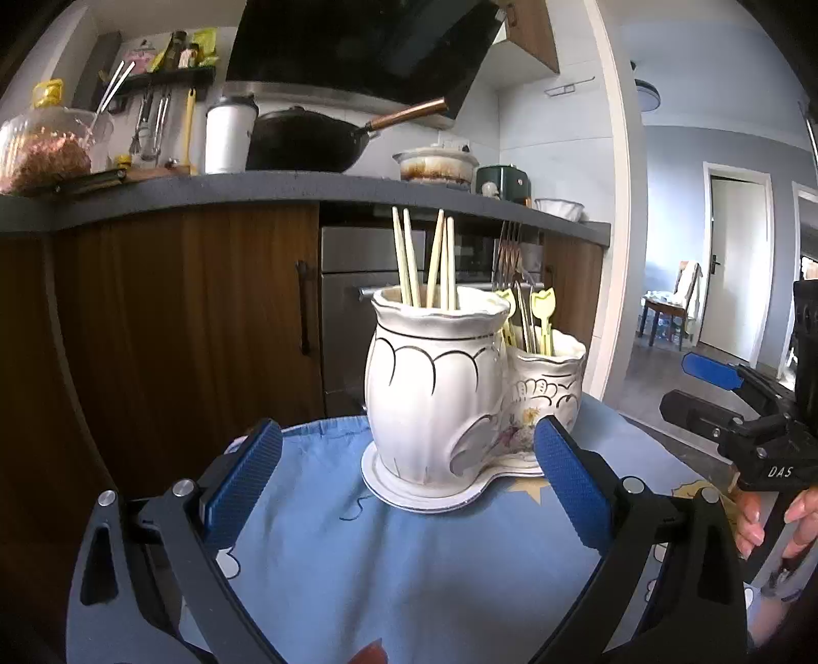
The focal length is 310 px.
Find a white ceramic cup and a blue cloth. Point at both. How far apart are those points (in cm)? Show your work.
White ceramic cup: pixel (435, 367), depth: about 16.4 cm
Blue cloth: pixel (339, 570), depth: about 14.7 cm
Offset across the image: about 13.6 cm
Depth offset = 16.4 - 14.7 = 1.7 cm
Distance = sqrt(offset across the image^2 + depth offset^2) = sqrt(13.6^2 + 1.7^2) = 13.7 cm
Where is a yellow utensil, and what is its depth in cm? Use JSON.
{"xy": [543, 301], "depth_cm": 25.8}
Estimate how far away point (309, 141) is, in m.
0.551
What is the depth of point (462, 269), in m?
0.641
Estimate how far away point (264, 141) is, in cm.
51.9
